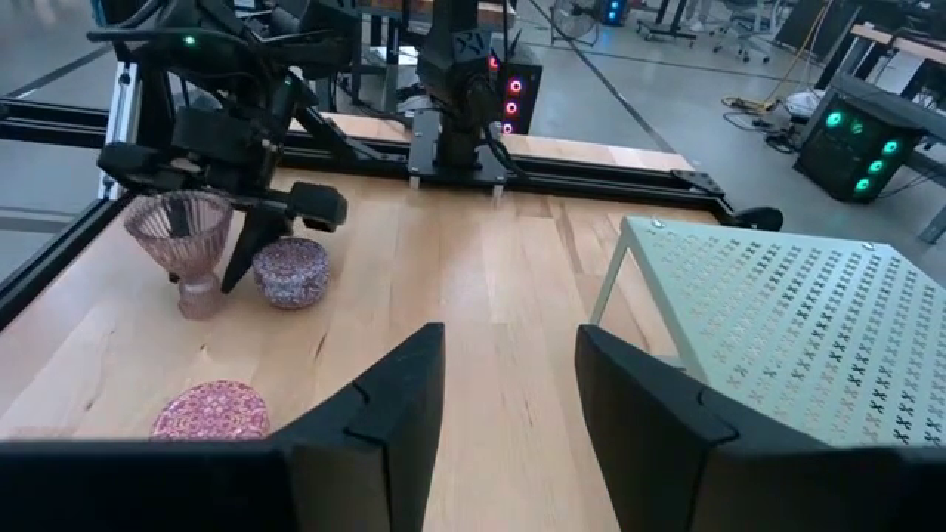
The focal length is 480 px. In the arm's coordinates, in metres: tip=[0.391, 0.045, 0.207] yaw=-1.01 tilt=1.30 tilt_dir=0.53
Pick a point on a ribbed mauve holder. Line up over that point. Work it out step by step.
Ribbed mauve holder: at (182, 235)
Spot straight below the gripper: below the image
Error right in the image ≈ -0.222 m
Error up in the image ≈ 0.240 m
Image right, in the arm's axes = (cos(yaw), sin(yaw)) = (cos(-1.01), sin(-1.01)) = (0.532, -0.847)
Image up, in the arm's axes = (-sin(yaw), cos(yaw)) = (0.847, 0.532)
Move = error right * image right + error up * image up = -0.222 * (0.532, -0.847) + 0.240 * (0.847, 0.532) = (0.085, 0.316) m
Target = tip + move = (0.391, 0.045) + (0.085, 0.316) = (0.476, 0.361) m
Distance to move = sqrt(0.085^2 + 0.316^2) = 0.327 m
Already lined up (within 0.02 m)? 0.327 >= 0.02, so no
